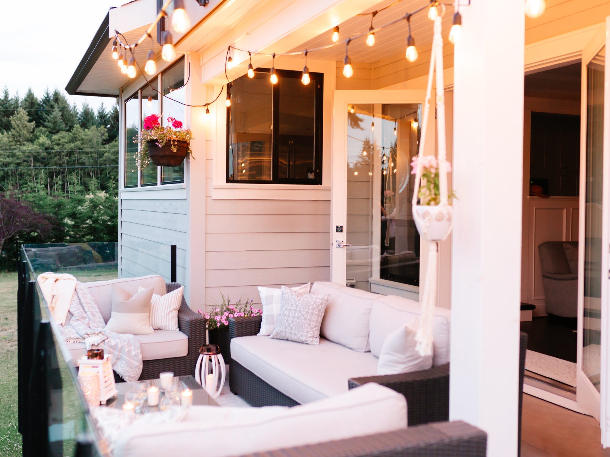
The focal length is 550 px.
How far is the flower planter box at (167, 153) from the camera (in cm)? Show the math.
Edge pixels: (148, 149), (188, 149)
True size ≈ 36.2 cm
Apparent size = 188 − 148 = 40 px
Distance from the camera = focal length × true size / apparent size = 550 × 36.2 / 40 = 497.8 cm
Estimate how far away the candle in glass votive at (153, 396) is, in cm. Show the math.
Edge pixels: (153, 385), (153, 406)
True size ≈ 10.6 cm
Apparent size = 406 − 385 = 21 px
Distance from the camera = focal length × true size / apparent size = 550 × 10.6 / 21 = 277.6 cm
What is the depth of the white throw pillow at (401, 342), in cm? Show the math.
Edge pixels: (415, 317), (415, 371)
True size ≈ 26.1 cm
Apparent size = 371 − 317 = 54 px
Distance from the camera = focal length × true size / apparent size = 550 × 26.1 / 54 = 265.8 cm
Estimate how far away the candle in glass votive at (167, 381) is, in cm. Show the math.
Edge pixels: (163, 372), (163, 390)
True size ≈ 10.2 cm
Apparent size = 390 − 372 = 18 px
Distance from the camera = focal length × true size / apparent size = 550 × 10.2 / 18 = 311.7 cm
